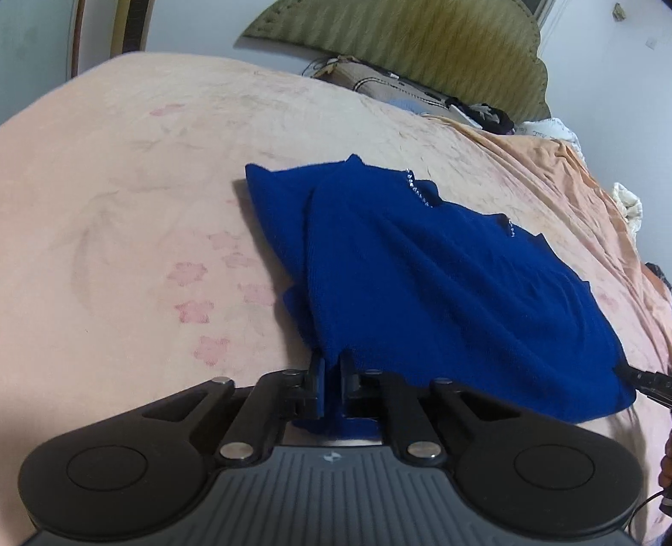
[INFO] 3D distance between pixel (x=449, y=22) and pixel (x=561, y=284) (mm): 1466
[INFO] lens-to-pixel (x=449, y=22) distance (mm): 1108
[INFO] pixel (x=462, y=395) → pixel (x=591, y=191) length (mm): 1000
